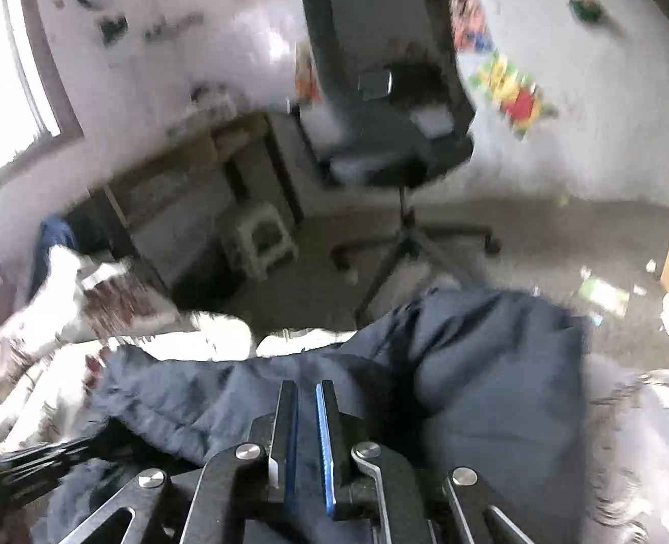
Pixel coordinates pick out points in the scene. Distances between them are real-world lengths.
how far away is pixel column 90, row 270 from pixel column 234, row 176 ~1.3 m.
Q: distance between pixel column 119, row 283 and pixel column 149, row 215? ~0.3 m.
If I'm looking through this camera, how far away is pixel column 90, row 270? ~0.5 m.
Pixel column 371, row 231 further away than pixel column 119, row 283? Yes.
